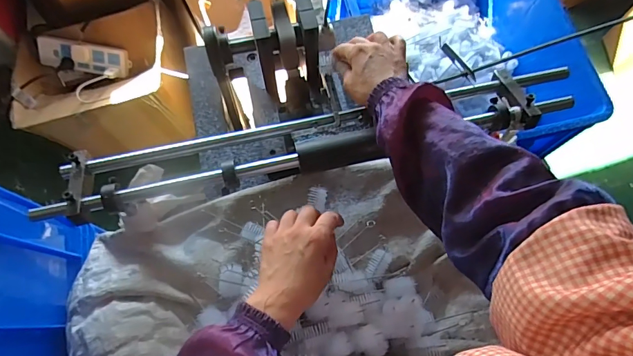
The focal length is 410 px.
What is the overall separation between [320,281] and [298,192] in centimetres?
17.4

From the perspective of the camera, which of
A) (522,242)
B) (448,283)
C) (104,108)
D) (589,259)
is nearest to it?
(589,259)

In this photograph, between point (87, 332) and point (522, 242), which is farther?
point (87, 332)

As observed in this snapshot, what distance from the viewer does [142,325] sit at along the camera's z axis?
0.500 meters

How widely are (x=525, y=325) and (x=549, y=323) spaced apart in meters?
0.016

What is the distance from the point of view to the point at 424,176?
0.427 metres

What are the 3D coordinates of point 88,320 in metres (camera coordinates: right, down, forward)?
(-0.296, 0.185, 0.532)

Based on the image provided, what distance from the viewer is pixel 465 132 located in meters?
0.384

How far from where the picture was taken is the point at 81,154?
1.615ft

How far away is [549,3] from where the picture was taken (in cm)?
79.6

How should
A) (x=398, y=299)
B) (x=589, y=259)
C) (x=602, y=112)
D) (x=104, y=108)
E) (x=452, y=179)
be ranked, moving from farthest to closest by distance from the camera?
1. (x=104, y=108)
2. (x=602, y=112)
3. (x=398, y=299)
4. (x=452, y=179)
5. (x=589, y=259)

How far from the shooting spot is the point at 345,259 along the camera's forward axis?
0.531 m

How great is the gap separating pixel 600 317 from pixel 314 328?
1.032 feet

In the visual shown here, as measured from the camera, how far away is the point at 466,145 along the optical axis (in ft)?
1.229

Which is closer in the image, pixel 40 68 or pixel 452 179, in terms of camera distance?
pixel 452 179

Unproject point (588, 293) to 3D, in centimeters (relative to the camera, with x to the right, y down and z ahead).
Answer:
(16.3, 7.0, 24.4)

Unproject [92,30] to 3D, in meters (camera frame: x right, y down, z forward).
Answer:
(-0.622, -0.410, 1.145)

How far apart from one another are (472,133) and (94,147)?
1083 millimetres

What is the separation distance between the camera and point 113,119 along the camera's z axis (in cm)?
106.7

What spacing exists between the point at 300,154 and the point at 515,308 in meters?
0.269

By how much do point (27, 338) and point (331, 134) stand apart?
527mm

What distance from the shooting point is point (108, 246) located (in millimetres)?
582
